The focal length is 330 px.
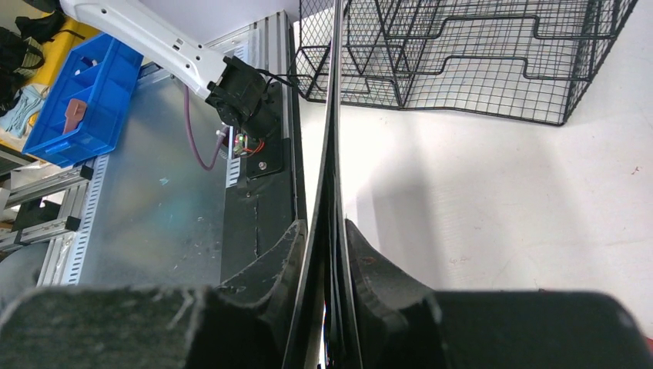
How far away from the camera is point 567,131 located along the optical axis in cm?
42.0

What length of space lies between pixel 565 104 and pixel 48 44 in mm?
2966

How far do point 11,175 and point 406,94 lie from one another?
302.9cm

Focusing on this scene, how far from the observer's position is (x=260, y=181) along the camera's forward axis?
0.569 m

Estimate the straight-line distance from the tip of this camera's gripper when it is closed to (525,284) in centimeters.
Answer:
33.0

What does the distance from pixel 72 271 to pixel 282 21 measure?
26.58 inches

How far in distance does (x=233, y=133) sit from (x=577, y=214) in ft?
1.819

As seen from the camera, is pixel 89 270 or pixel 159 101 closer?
pixel 89 270

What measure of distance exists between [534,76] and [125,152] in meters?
0.805

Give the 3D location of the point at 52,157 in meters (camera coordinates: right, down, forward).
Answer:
(-0.622, -0.069, 0.746)

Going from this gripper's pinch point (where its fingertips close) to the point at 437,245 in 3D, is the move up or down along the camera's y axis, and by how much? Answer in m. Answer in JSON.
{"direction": "down", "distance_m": 0.057}

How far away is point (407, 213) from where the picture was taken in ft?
1.493

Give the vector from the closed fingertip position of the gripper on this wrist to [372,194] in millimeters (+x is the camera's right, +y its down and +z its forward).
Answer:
(67, -7, 336)

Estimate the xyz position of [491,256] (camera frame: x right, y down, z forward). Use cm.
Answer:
(19.7, 8.3, 39.6)

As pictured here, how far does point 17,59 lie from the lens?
207.4 centimetres

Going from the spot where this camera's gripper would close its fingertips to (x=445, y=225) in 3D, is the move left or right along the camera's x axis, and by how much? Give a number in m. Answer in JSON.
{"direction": "right", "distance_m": 0.155}

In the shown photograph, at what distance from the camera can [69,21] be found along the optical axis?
226.4 centimetres

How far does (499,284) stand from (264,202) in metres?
0.356

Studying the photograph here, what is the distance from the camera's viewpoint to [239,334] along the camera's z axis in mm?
48

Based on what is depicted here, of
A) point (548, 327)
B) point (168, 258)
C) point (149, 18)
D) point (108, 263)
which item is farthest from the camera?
point (108, 263)

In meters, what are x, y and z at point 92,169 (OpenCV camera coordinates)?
(-0.549, -0.042, 0.772)

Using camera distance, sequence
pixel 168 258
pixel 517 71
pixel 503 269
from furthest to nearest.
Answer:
pixel 168 258
pixel 517 71
pixel 503 269

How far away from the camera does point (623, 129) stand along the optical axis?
397 mm

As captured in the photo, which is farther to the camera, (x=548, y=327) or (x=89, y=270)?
(x=89, y=270)

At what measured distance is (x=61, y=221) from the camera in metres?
0.694

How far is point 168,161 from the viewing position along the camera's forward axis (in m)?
0.681

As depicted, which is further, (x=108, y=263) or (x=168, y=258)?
(x=108, y=263)
